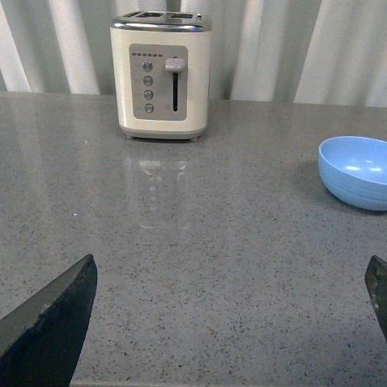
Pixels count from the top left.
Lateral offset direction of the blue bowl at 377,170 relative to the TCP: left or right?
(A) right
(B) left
(A) right
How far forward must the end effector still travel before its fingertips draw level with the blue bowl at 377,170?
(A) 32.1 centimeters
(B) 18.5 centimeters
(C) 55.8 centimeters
(A) 32.1 centimeters
